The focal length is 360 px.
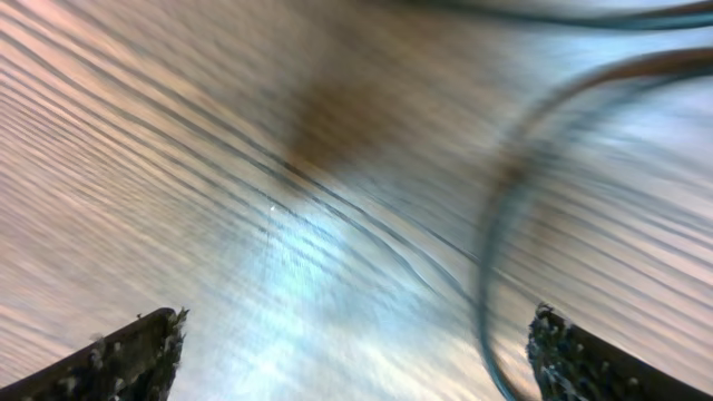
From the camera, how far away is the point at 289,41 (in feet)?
0.320

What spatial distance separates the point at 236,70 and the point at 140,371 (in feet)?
0.264

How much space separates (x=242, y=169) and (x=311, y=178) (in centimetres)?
2.4

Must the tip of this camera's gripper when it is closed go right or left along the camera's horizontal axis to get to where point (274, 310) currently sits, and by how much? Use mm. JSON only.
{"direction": "left", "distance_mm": 32}

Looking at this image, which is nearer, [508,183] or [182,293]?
[508,183]

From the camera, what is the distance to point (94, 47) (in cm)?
11.1

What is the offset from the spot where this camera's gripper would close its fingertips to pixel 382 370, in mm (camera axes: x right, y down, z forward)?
(11, 33, 48)

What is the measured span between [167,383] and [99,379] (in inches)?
1.04

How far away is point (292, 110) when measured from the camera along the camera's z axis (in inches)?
4.15

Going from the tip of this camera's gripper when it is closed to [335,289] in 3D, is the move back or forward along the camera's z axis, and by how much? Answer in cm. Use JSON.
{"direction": "forward", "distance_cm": 3.5}

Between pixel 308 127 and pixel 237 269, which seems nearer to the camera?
pixel 308 127

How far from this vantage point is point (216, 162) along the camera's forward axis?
119 millimetres

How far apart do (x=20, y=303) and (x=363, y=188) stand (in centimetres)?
19.2

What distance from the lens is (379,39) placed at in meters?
0.092

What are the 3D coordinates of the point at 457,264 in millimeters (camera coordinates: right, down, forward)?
(32, 20, 115)

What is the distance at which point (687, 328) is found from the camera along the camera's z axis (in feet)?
0.350

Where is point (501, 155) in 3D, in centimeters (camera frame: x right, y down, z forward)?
(3.9, -1.3, 9.8)

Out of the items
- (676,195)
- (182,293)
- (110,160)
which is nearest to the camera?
(676,195)

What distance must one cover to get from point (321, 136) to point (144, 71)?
0.059m

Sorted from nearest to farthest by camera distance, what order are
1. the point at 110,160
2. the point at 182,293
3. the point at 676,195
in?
the point at 676,195 < the point at 110,160 < the point at 182,293

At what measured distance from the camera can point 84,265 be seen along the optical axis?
15.7cm

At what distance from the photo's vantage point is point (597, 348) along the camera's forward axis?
7.1 cm

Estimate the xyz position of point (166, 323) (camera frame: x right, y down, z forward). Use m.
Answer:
(-0.047, 0.030, 0.089)

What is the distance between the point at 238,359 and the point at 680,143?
0.564ft

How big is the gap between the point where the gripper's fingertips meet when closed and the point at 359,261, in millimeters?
31

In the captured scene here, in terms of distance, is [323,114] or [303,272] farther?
[303,272]

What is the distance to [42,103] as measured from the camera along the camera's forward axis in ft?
0.408
